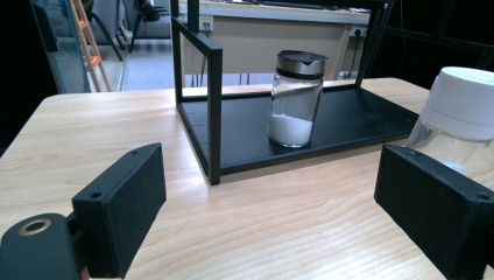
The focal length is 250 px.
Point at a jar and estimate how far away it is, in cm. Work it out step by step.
Position in the image: (301, 65)
Edge pixels: (272, 95), (317, 102)
Size in the image = sqrt((317 - 272)^2 + (102 - 95)^2) = 46 px
Real size ≈ 5.2 cm
Distance from the camera = focal length * real size / size in the image = 250 * 5.2 / 46 = 28.3 cm
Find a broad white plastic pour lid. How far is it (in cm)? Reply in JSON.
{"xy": [458, 107], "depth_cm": 21.3}
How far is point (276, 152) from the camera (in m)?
0.303
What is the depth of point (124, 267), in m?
0.068
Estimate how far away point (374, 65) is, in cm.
154.8
